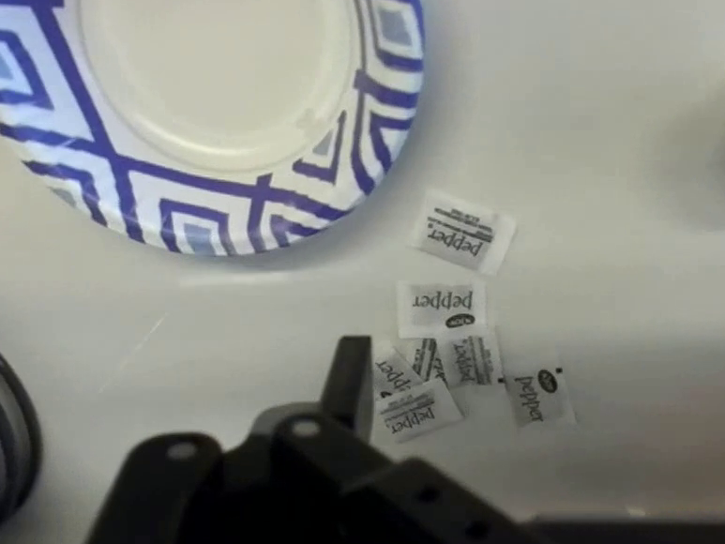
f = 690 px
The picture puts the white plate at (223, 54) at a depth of 26 centimetres.
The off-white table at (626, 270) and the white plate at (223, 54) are 18 centimetres apart.
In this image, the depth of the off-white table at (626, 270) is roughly 27 centimetres.
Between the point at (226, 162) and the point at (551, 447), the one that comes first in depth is the point at (226, 162).
